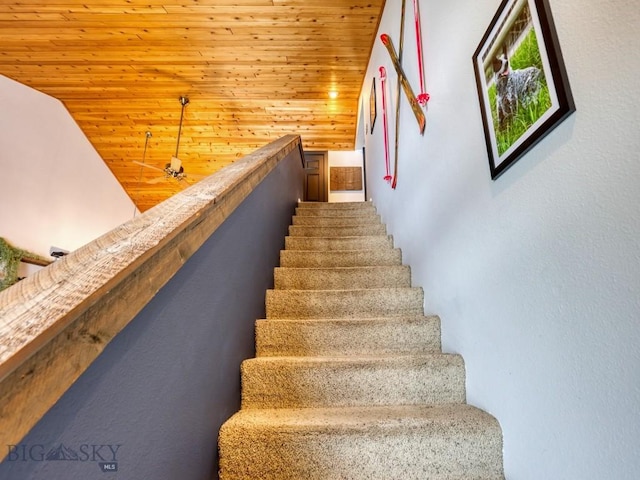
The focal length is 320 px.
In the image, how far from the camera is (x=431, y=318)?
62.4 inches

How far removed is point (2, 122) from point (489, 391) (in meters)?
5.18

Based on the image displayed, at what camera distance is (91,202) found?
16.5 ft

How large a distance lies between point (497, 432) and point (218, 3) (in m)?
3.76

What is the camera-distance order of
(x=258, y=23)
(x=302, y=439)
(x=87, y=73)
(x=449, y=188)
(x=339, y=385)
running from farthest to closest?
1. (x=87, y=73)
2. (x=258, y=23)
3. (x=449, y=188)
4. (x=339, y=385)
5. (x=302, y=439)

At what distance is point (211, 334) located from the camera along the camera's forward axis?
978 mm

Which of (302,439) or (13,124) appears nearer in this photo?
(302,439)

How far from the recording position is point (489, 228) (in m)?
1.16

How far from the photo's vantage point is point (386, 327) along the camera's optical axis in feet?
5.11

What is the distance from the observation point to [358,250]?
2541 mm

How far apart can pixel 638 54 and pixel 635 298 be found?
48 cm

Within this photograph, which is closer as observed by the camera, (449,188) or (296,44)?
(449,188)

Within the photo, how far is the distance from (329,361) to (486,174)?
3.10ft

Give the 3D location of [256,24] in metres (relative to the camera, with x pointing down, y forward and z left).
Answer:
(-2.17, 3.26, 0.64)

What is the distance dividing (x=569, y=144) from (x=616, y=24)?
25 cm

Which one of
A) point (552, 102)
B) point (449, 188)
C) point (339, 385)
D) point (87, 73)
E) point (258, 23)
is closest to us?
point (552, 102)

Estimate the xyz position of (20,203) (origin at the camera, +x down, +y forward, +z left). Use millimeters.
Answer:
(-422, 3730, 3460)

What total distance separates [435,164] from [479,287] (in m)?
0.74

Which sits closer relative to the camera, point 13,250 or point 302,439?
point 302,439

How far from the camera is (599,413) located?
71cm

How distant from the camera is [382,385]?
1.29 m

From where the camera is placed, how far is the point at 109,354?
532mm

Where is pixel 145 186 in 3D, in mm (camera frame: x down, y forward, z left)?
(-1013, 6117, 3305)
